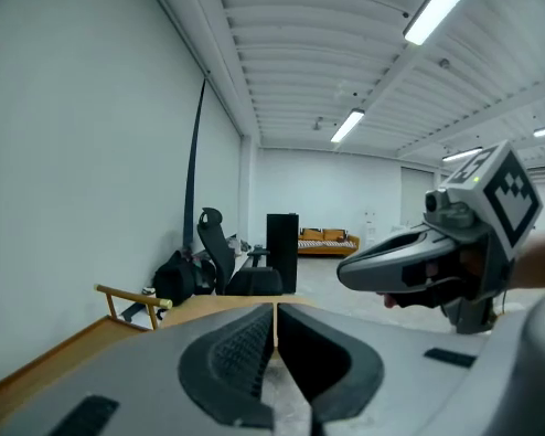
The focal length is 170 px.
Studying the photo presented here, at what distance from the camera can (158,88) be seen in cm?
88.1

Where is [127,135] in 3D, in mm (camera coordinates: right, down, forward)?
(-854, -493, 730)

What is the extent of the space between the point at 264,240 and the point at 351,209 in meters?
2.41

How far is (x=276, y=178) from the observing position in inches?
163.71

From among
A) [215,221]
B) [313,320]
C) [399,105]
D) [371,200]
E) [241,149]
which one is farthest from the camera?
[371,200]

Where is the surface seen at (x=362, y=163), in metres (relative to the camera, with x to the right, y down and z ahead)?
(2.447, -1.477, 4.088)

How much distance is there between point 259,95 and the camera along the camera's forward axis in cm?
235.3

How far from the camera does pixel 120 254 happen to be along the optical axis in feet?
2.48

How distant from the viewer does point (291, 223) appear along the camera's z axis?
2.06 m

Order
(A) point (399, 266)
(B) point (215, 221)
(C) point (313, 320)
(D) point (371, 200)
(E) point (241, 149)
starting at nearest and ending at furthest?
(C) point (313, 320)
(A) point (399, 266)
(B) point (215, 221)
(E) point (241, 149)
(D) point (371, 200)

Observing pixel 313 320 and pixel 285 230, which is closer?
pixel 313 320

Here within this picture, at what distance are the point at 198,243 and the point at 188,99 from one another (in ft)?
4.80

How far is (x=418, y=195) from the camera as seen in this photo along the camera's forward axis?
403.6 centimetres

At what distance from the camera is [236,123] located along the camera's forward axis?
2.71m

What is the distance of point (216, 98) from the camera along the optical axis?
1.86 meters

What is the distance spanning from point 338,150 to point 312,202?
156.5cm

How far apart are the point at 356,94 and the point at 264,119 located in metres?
1.85

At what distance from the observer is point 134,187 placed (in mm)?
854

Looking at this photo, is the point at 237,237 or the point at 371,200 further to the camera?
the point at 371,200

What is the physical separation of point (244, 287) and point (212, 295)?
0.27 m

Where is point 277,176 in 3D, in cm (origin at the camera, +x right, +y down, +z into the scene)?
(12.8, -107.5, 415.9)

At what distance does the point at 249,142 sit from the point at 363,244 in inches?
147.54

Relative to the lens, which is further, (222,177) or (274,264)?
(222,177)
